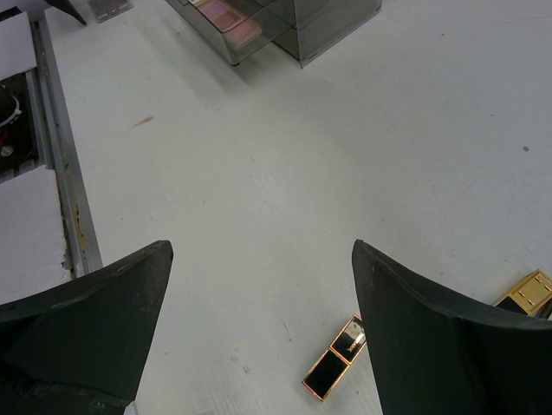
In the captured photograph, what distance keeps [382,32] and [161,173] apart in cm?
37.2

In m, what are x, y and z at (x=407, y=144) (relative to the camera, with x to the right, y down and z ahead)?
(0.155, -0.074, 0.399)

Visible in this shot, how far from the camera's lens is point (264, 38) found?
1.383 ft

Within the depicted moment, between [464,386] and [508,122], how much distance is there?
0.424 metres

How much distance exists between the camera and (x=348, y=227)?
361 millimetres

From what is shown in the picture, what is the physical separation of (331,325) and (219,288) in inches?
4.66

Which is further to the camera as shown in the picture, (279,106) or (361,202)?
(279,106)

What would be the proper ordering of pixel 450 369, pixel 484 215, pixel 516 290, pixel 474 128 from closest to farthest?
pixel 450 369
pixel 516 290
pixel 484 215
pixel 474 128

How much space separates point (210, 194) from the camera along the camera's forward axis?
1.333ft

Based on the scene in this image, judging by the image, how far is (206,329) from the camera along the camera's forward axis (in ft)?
1.092

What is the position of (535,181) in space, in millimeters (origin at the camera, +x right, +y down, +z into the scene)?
(274, -28, 354)

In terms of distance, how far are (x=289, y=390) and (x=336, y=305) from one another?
87 mm

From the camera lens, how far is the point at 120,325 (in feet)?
0.333

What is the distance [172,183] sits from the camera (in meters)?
0.422

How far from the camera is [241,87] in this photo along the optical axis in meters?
0.484

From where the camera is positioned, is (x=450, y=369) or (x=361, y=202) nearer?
(x=450, y=369)

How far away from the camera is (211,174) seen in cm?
41.9

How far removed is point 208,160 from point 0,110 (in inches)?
13.01

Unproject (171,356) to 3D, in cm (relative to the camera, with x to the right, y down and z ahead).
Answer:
(-10.2, 14.4, 32.5)

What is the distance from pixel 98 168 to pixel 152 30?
283 millimetres

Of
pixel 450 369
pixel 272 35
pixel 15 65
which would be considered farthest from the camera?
pixel 15 65

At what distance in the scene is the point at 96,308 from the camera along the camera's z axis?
0.088m

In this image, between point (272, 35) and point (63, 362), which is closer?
point (63, 362)
